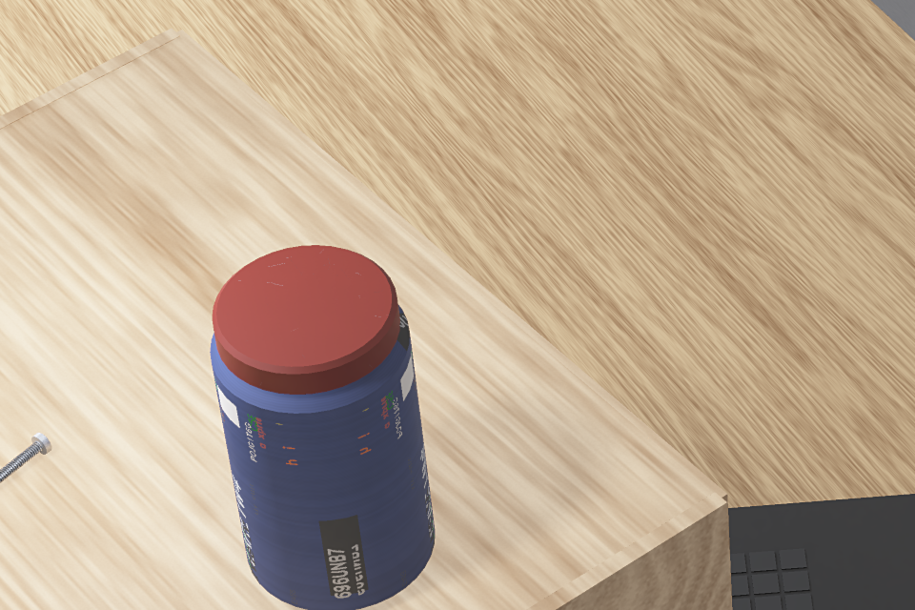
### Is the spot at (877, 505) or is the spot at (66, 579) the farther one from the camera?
the spot at (877, 505)

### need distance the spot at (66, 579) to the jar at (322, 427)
0.17 metres

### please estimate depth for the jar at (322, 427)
1.33 metres

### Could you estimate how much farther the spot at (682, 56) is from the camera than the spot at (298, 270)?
1.22 metres

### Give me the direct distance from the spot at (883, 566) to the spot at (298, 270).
0.91 metres

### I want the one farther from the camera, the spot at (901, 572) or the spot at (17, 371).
the spot at (901, 572)

